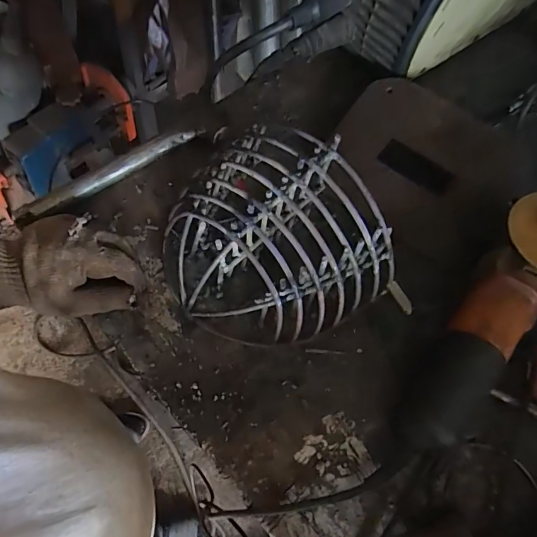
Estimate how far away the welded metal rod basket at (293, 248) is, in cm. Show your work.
Endpoints: (163, 241), (392, 241)
Real size ≈ 22.5 cm
Size in the image = 392 − 163 = 229 px
Focal length ≈ 420 px
Distance from the camera = focal length × real size ÷ size in the image = 420 × 22.5 ÷ 229 = 41.3 cm
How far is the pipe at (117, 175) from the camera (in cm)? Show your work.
Endpoints: (30, 215), (191, 131)
Real size ≈ 20.4 cm
Size in the image = √((191 − 30)² + (215 − 131)²) = 182 px
Distance from the camera = focal length × real size ÷ size in the image = 420 × 20.4 ÷ 182 = 47.1 cm
